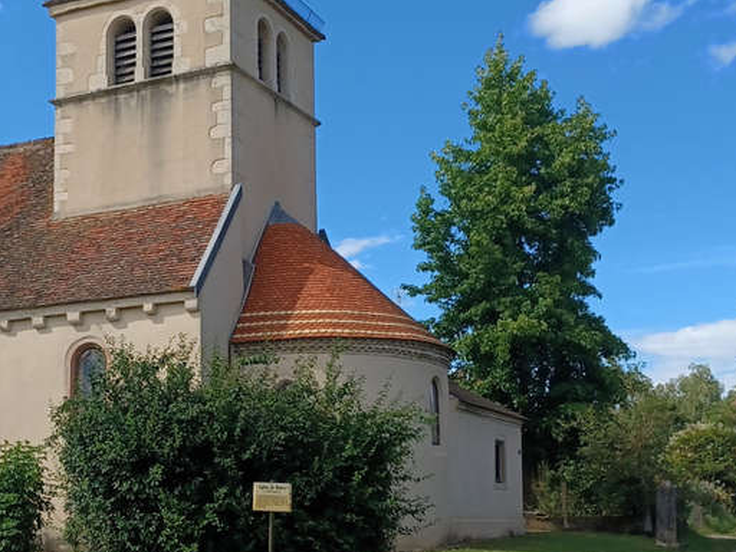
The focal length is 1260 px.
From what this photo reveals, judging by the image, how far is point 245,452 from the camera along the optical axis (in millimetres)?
20195

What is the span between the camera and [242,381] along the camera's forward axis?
2105 cm

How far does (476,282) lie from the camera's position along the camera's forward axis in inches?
1511

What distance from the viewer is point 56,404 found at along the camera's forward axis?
25.2 m

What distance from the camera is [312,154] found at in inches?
1244

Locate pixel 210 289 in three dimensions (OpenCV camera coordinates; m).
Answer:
(-3.16, 0.27, 25.07)

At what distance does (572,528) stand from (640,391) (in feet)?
37.0

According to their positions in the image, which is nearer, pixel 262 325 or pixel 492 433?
pixel 262 325

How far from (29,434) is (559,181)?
19387mm

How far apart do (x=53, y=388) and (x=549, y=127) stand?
19.4m

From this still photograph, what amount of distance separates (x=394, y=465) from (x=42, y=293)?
881 centimetres

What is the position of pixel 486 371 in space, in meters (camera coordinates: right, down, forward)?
(3.53, 2.88, 38.63)

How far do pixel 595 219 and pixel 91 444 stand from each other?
73.6 feet

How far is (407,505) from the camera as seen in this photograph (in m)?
23.3

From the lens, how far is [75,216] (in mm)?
28586

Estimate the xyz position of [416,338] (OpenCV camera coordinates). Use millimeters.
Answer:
(982, 1309, 26634)

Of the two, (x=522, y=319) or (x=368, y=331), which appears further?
(x=522, y=319)

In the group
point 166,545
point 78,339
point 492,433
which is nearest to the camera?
point 166,545

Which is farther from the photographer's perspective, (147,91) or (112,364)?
(147,91)

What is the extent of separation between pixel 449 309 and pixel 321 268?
42.1 feet

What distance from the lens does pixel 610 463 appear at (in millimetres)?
36913

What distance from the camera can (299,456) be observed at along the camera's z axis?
2088 centimetres

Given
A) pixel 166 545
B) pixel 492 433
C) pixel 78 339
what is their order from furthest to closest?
pixel 492 433, pixel 78 339, pixel 166 545
